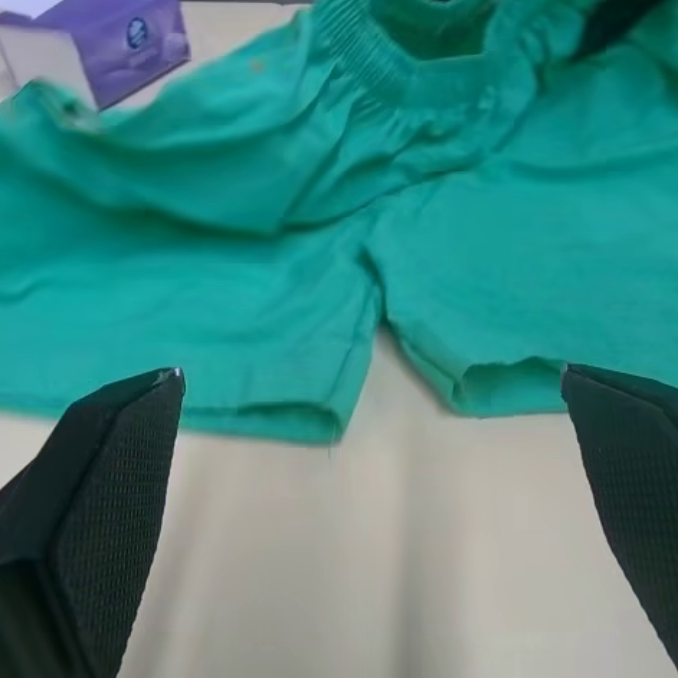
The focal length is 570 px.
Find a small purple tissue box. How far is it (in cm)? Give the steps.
Pixel: (107, 41)
Edge pixels: (11, 73), (182, 20)
Span in the image = √((182 - 11)² + (73 - 20)²) = 179 px
True span ≈ 14.8 cm
Depth = focal length · true span / span in the image = 570 · 14.8 / 179 = 47.1 cm
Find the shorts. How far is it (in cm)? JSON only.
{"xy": [410, 163], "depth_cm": 31.8}
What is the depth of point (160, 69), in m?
0.479
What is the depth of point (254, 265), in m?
0.281
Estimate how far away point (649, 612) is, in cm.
8.0
